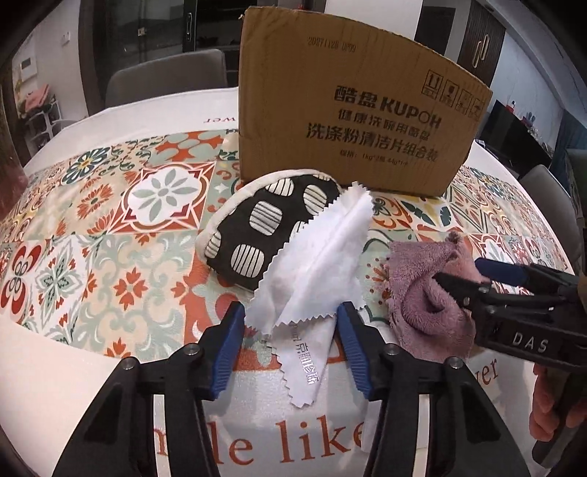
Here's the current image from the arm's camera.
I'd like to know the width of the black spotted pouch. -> Approximately 3.8cm.
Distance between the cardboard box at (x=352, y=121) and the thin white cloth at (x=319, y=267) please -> Approximately 11.8cm.
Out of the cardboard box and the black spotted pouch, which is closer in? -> The black spotted pouch.
